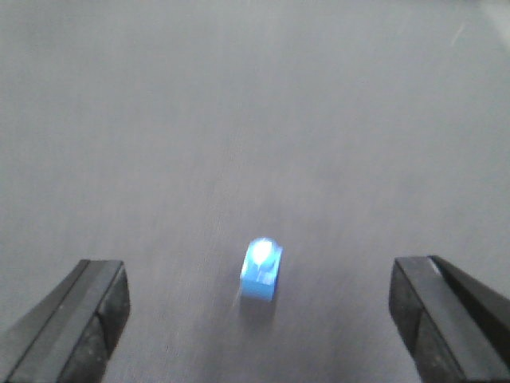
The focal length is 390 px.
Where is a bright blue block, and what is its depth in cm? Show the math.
Location: (260, 266)
Endpoints: (243, 265), (278, 271)
Size in pixels = sqrt((278 - 243)^2 + (271 - 265)^2) = 36 px
Physical size ≈ 3.3 cm
Depth = focal length * physical size / size in pixels = 390 * 3.3 / 36 = 35.8 cm
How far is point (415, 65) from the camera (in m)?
0.652
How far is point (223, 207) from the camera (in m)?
0.449
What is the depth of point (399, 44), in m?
0.692
